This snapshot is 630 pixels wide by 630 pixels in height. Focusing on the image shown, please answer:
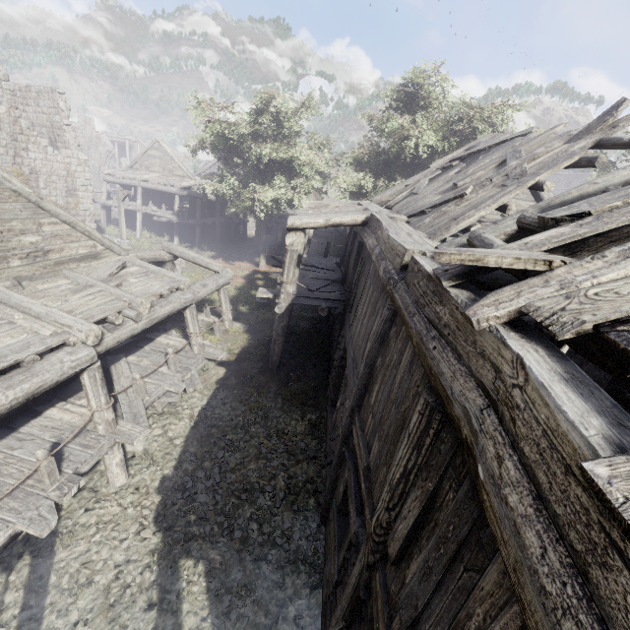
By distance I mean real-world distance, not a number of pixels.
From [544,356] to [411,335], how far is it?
172cm

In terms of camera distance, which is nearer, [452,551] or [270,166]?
[452,551]

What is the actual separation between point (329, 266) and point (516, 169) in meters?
8.42

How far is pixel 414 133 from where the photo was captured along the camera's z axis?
15086 millimetres

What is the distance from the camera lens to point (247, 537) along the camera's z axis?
7.28 m

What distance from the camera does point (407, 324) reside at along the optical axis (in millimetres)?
3943

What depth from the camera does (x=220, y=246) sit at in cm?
2914

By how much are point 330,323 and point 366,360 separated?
348 inches

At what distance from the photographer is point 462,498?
2229mm

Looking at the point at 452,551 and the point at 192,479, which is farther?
the point at 192,479

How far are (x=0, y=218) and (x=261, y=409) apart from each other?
8.07 m

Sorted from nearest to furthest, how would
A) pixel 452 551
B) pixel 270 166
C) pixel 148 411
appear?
pixel 452 551
pixel 148 411
pixel 270 166

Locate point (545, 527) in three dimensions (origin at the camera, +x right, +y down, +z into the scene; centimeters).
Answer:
(108, 99, 147)

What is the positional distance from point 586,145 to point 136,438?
38.0 ft

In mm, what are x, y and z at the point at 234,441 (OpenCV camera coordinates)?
(-2384, 3758, 9359)

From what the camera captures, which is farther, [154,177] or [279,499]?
[154,177]

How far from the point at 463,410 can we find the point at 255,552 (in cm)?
704

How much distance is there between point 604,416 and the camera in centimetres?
156

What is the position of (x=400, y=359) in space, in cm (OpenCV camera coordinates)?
(112, 59, 414)

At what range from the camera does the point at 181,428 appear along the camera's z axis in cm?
947

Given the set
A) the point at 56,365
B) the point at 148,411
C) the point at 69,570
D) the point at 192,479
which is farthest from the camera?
the point at 148,411

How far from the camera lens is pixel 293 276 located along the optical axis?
9.93 metres

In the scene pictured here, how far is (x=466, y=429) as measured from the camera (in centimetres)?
222
